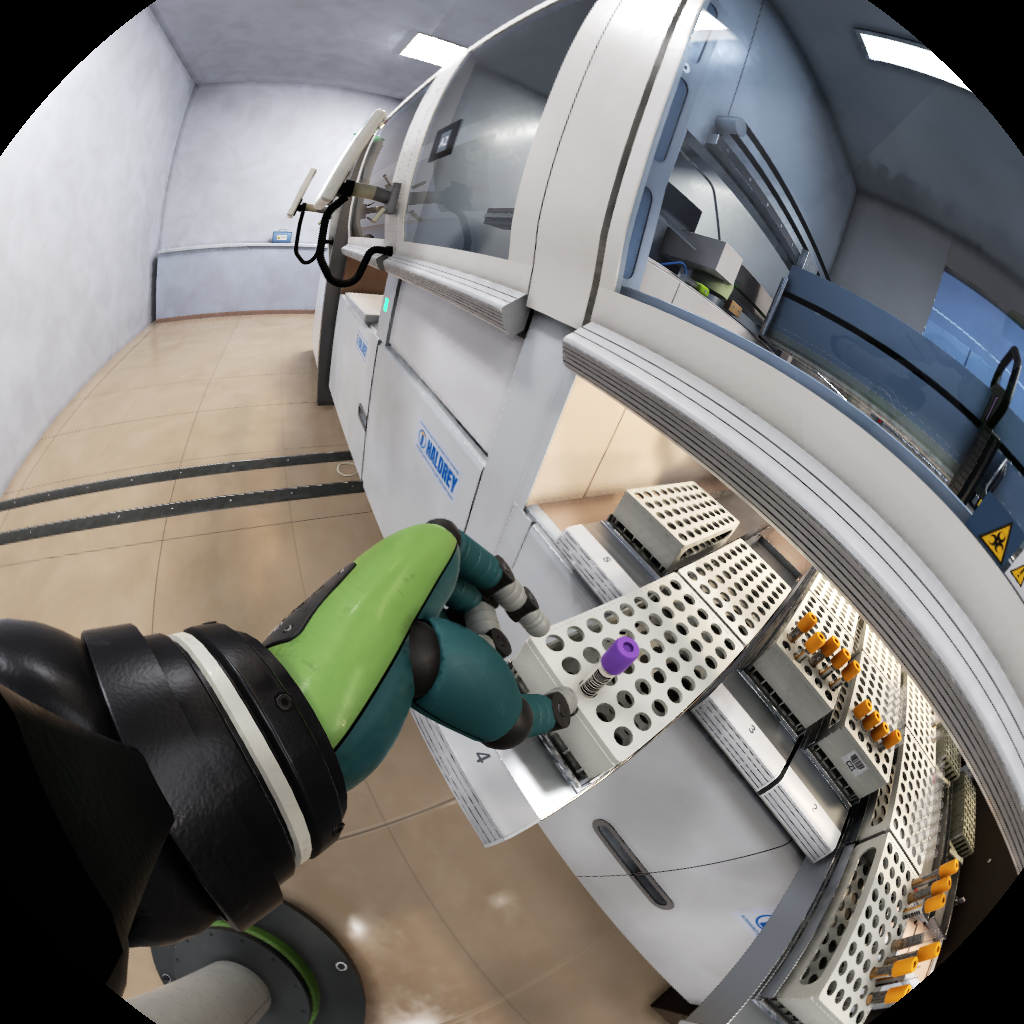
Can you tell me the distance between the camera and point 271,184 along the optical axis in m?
2.78

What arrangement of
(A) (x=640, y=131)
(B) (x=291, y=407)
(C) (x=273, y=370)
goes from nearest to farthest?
(A) (x=640, y=131)
(B) (x=291, y=407)
(C) (x=273, y=370)

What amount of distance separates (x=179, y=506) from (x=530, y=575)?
162.2 centimetres

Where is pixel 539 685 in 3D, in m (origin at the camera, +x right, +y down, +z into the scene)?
(0.020, 0.124, 0.248)

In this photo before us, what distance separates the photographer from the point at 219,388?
2.04 metres

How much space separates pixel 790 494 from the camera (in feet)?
0.75

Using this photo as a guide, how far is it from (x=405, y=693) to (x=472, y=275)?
2.330ft

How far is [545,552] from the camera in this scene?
561mm

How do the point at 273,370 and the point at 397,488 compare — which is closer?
the point at 397,488

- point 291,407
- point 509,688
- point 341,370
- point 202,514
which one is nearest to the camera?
point 509,688

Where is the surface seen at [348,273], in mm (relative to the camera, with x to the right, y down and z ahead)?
(-938, -1368, 1713)

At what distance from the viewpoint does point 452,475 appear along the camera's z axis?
0.78m

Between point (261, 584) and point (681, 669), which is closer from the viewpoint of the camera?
point (681, 669)

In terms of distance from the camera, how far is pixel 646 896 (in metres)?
0.41

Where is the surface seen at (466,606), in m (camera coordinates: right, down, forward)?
(-0.021, 0.045, 0.172)

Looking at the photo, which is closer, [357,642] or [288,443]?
[357,642]

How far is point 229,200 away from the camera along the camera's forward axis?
8.515ft

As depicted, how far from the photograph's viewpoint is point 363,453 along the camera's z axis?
1.44 meters

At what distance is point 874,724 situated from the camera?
0.22 m

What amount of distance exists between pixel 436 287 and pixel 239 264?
4.91 meters

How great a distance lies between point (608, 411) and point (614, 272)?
0.749 ft

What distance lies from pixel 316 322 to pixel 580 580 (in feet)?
10.76

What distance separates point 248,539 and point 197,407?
140.3 centimetres
